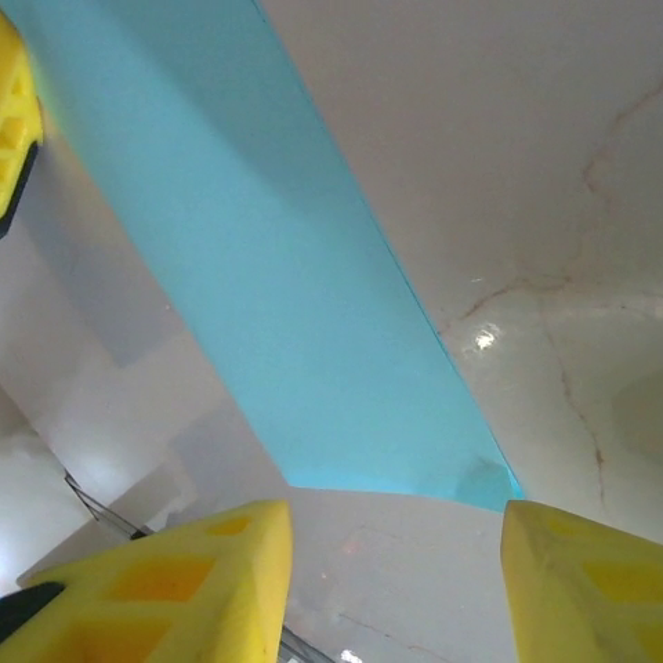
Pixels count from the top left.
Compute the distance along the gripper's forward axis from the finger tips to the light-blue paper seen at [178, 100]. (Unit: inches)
approximately 2.2 in
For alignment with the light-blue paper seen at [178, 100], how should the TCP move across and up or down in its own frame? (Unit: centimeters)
left by 4.7 cm; up by 6.5 cm
